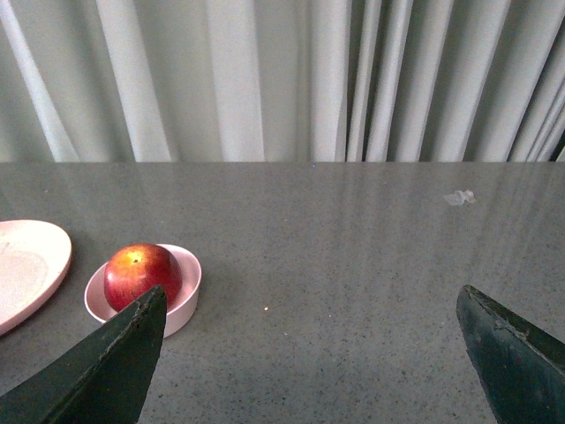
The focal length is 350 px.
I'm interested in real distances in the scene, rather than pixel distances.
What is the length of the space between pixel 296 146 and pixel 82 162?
456 millimetres

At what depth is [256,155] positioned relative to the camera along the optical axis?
728mm

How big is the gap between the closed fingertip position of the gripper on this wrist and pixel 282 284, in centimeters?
33.9

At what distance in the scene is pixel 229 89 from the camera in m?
0.653

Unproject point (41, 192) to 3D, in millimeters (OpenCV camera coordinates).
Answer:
(-439, -44, 634)

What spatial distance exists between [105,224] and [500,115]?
2.408 feet

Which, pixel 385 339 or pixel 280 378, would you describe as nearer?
pixel 280 378

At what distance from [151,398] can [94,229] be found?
31.8 centimetres

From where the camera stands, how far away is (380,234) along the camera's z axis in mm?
522

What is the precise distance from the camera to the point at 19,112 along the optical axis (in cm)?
70.6

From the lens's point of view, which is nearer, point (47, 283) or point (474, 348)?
point (474, 348)

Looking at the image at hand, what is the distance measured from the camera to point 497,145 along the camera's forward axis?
2.291ft

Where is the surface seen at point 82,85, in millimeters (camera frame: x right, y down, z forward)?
(-380, -249, 661)

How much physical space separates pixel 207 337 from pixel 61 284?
21.3 centimetres

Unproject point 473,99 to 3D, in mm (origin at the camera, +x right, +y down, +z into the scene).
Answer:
(349, -214, 638)

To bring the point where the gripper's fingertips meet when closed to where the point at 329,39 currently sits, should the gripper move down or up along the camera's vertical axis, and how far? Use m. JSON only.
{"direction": "up", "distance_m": 0.325}

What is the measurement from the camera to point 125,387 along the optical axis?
0.257 ft

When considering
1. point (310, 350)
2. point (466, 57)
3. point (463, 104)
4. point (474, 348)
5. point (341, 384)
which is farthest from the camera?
point (463, 104)

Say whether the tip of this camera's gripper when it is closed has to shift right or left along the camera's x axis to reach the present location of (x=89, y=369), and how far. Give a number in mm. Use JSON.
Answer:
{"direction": "left", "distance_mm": 45}

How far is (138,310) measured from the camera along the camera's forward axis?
0.279ft

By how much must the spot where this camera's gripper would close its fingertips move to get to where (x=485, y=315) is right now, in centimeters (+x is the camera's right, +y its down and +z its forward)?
(4.2, 0.2, -1.4)

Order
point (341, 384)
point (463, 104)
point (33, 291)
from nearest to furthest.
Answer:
point (341, 384), point (33, 291), point (463, 104)

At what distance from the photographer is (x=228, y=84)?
2.126 ft

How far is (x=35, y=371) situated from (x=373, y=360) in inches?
12.98

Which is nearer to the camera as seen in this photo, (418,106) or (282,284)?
(282,284)

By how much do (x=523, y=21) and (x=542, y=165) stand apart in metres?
0.297

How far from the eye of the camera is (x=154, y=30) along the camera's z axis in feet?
2.006
